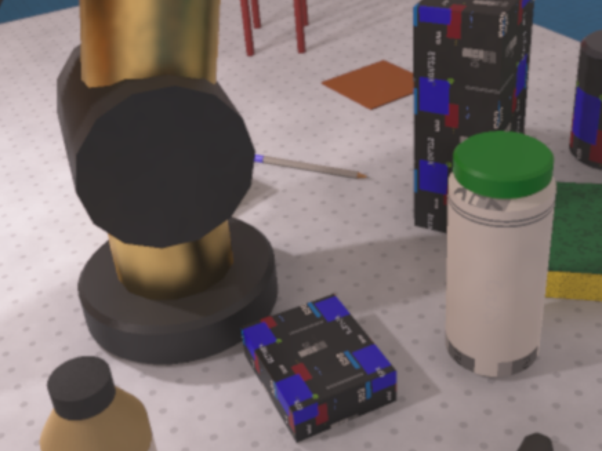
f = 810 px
<question>Tell me the distance from the viewpoint to the box @ x=318, y=366. Answer in mm. Answer in a sentence.</question>
<answer>In camera coordinates, the box @ x=318, y=366 has a depth of 509 mm.</answer>
<question>I want to know how far the bottle @ x=101, y=446 is from the camera. Answer in mm. Answer in a sentence.</question>
<answer>The z-distance from the camera to the bottle @ x=101, y=446 is 391 mm.</answer>
<question>Give me the depth of the tile @ x=373, y=84. Answer in mm. Answer in a sentence.</question>
<answer>The depth of the tile @ x=373, y=84 is 901 mm.</answer>
<question>What's the range from the camera to the surface at x=170, y=14? Answer in mm. Answer in a sentence.</question>
<answer>In this image, the depth of the surface at x=170, y=14 is roughly 457 mm.</answer>
